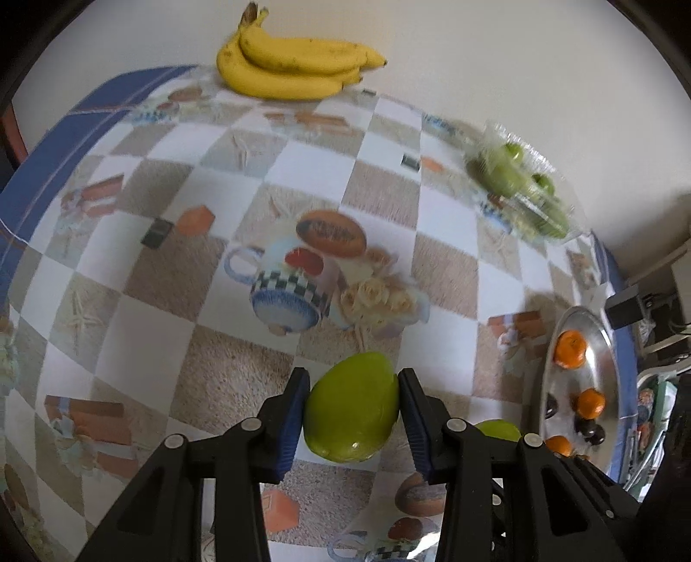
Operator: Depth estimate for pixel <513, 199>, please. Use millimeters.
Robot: Approximately 262 millimeters.
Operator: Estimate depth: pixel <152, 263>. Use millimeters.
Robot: Its depth is about 146 millimeters.
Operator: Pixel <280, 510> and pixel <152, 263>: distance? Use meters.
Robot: Straight line: 0.182 meters.
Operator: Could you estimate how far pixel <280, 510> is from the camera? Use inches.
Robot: I'd estimate 4.7 inches.
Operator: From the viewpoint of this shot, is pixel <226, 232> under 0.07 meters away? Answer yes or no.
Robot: no
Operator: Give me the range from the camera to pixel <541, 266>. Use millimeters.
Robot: Somewhere near 257 millimeters.
